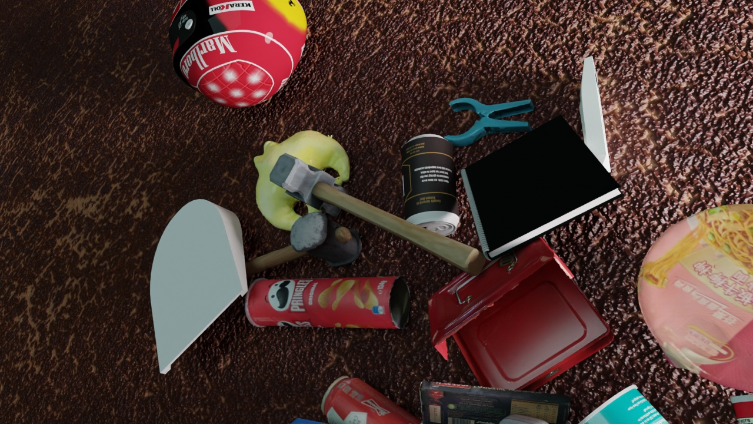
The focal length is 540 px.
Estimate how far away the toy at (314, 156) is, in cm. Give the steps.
Opposite edges: (258, 208), (336, 140)
True size parallel to the image plane ≈ 16.4 cm
Apparent size = sqrt((336 - 258)^2 + (208 - 140)^2) = 103 px
Depth = focal length * true size / apparent size = 540 * 16.4 / 103 = 86.0 cm
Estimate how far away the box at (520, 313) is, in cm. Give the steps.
Opposite edges: (443, 357), (573, 275)
True size parallel to the image plane ≈ 17.2 cm
Apparent size = sqrt((573 - 443)^2 + (357 - 275)^2) = 154 px
Depth = focal length * true size / apparent size = 540 * 17.2 / 154 = 60.3 cm
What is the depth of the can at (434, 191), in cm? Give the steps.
Opposite edges: (427, 134), (432, 231)
True size parallel to the image plane ≈ 13.2 cm
Apparent size = sqrt((432 - 427)^2 + (231 - 134)^2) = 97 px
Depth = focal length * true size / apparent size = 540 * 13.2 / 97 = 73.5 cm
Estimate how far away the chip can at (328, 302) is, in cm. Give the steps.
Opposite edges: (244, 302), (410, 302)
True size parallel to the image plane ≈ 22.9 cm
Apparent size = 410 - 244 = 166 px
Depth = focal length * true size / apparent size = 540 * 22.9 / 166 = 74.5 cm
